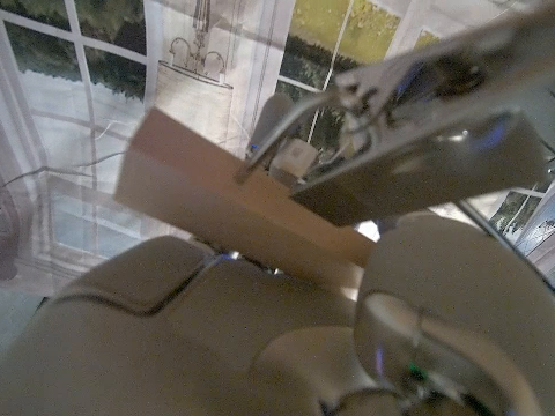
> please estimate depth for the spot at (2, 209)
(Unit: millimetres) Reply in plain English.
Looking through the camera, the spot at (2, 209) is about 572 mm away.
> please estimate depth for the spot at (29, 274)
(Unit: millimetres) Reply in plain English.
Looking through the camera, the spot at (29, 274) is about 626 mm away.
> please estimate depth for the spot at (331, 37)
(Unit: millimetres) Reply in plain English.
Looking through the camera, the spot at (331, 37) is about 382 mm away.
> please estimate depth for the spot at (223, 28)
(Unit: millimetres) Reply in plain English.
Looking through the camera, the spot at (223, 28) is about 377 mm away.
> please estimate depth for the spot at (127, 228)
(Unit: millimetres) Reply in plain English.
Looking through the camera, the spot at (127, 228) is about 548 mm away.
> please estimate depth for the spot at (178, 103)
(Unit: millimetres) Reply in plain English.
Looking through the camera, the spot at (178, 103) is about 431 mm away.
